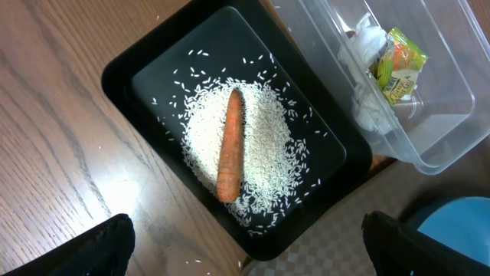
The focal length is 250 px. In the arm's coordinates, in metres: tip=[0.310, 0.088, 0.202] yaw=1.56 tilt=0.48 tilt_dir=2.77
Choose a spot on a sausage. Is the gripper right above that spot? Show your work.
Sausage: at (230, 146)
Going straight down, the gripper lands at: (214, 164)
Gap right in the picture ~ 0.017 m
Gap up in the picture ~ 0.023 m
Picture right, in the arm's axes = (cos(yaw), sin(yaw)) = (cos(1.56), sin(1.56)) = (0.011, 1.000)
Picture up, in the arm's axes = (-sin(yaw), cos(yaw)) = (-1.000, 0.011)
Move = gap right * picture right + gap up * picture up = 0.017 * (0.011, 1.000) + 0.023 * (-1.000, 0.011) = (-0.023, 0.017) m
Target = tip + move = (0.310, 0.088) + (-0.023, 0.017) = (0.287, 0.105) m
Distance to move = sqrt((-0.023)**2 + 0.017**2) = 0.029 m
Lined up (within 0.02 m)? 0.029 >= 0.02, so no
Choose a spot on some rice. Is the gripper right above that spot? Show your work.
Rice: at (260, 146)
Going straight down, the gripper lands at: (214, 164)
Gap right in the picture ~ 0.057 m
Gap up in the picture ~ 0.023 m
Picture right, in the arm's axes = (cos(yaw), sin(yaw)) = (cos(1.56), sin(1.56)) = (0.011, 1.000)
Picture up, in the arm's axes = (-sin(yaw), cos(yaw)) = (-1.000, 0.011)
Move = gap right * picture right + gap up * picture up = 0.057 * (0.011, 1.000) + 0.023 * (-1.000, 0.011) = (-0.022, 0.057) m
Target = tip + move = (0.310, 0.088) + (-0.022, 0.057) = (0.288, 0.145) m
Distance to move = sqrt((-0.022)**2 + 0.057**2) = 0.061 m
Lined up (within 0.02 m)? 0.061 >= 0.02, so no
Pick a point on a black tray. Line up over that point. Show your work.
Black tray: at (122, 69)
Going straight down, the gripper lands at: (214, 164)
Gap right in the picture ~ -0.099 m
Gap up in the picture ~ 0.104 m
Picture right, in the arm's axes = (cos(yaw), sin(yaw)) = (cos(1.56), sin(1.56)) = (0.011, 1.000)
Picture up, in the arm's axes = (-sin(yaw), cos(yaw)) = (-1.000, 0.011)
Move = gap right * picture right + gap up * picture up = -0.099 * (0.011, 1.000) + 0.104 * (-1.000, 0.011) = (-0.105, -0.098) m
Target = tip + move = (0.310, 0.088) + (-0.105, -0.098) = (0.205, -0.010) m
Distance to move = sqrt((-0.105)**2 + (-0.098)**2) = 0.144 m
Already lined up (within 0.02 m)? 0.144 >= 0.02, so no
